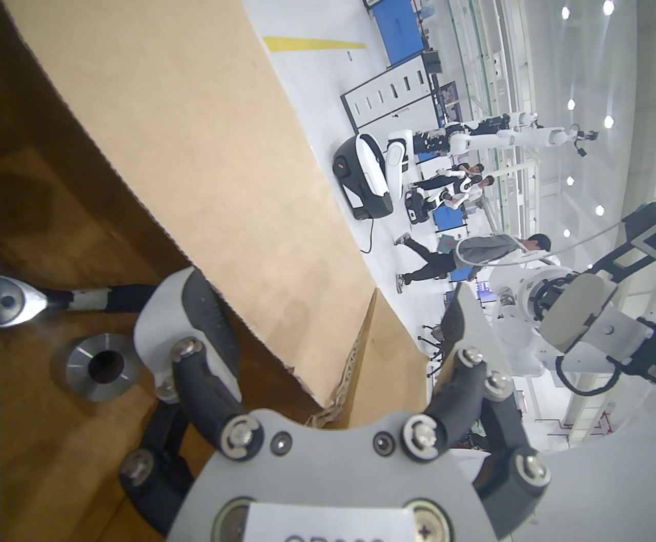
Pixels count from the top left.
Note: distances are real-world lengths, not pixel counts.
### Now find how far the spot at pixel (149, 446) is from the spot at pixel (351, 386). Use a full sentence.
As the crow flies, the spot at pixel (351, 386) to the spot at pixel (149, 446) is 12.1cm.

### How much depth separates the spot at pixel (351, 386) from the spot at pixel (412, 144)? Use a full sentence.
Subtracting the depth of the spot at pixel (351, 386) from that of the spot at pixel (412, 144) gives 169.7cm.

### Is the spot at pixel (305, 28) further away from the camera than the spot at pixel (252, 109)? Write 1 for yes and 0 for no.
1

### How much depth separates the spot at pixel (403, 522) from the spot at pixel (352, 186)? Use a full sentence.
With the spot at pixel (403, 522) set to zero depth, the spot at pixel (352, 186) sits at 197.1cm.

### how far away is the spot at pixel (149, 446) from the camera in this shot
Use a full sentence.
From the viewpoint of this photo, the spot at pixel (149, 446) is 7.0cm away.

